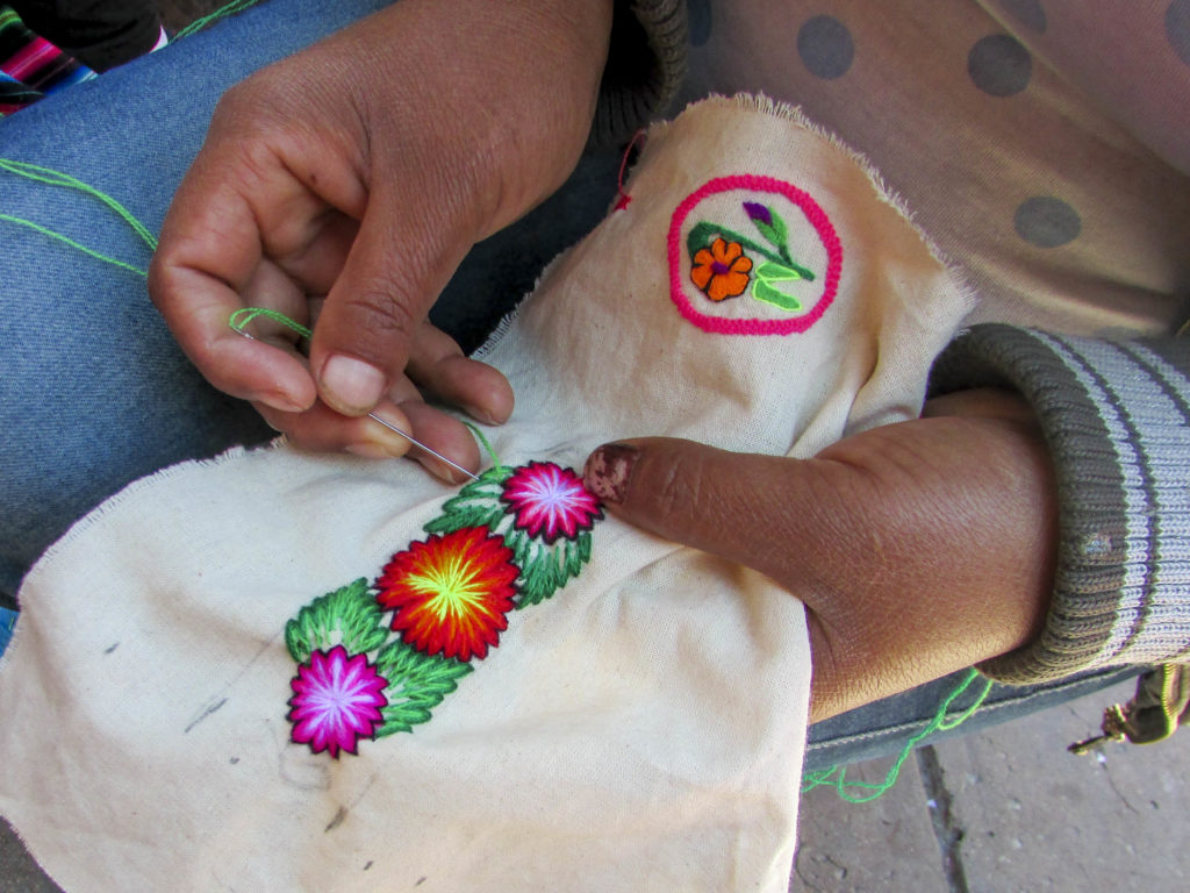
Distance from camera: which is greater, the spot at <853, 191> or the spot at <1058, 429>?
the spot at <853, 191>
how far is it the sewing needle seen at <396, 430> to the spot at <631, 504>
Roughly is fine. Spell it out.
fifty millimetres
Estimate how far the spot at <342, 516> lies from the spot at <853, 191> in the physical scene. Roughly is fine. Spell it out.
one hundred twenty-four millimetres
Compute the depth of the sewing needle in camera coordinates. Roughly is fine. Spell it out.
two hundred twenty-four millimetres
Along the viewing direction, how far away is the spot at <631, 504>? Roughly is fine. Spell it out.
two hundred fourteen millimetres
If I'm looking through this camera, how far away is the spot at <342, 516>? Roughly is fine. Spell it out.
two hundred twenty millimetres
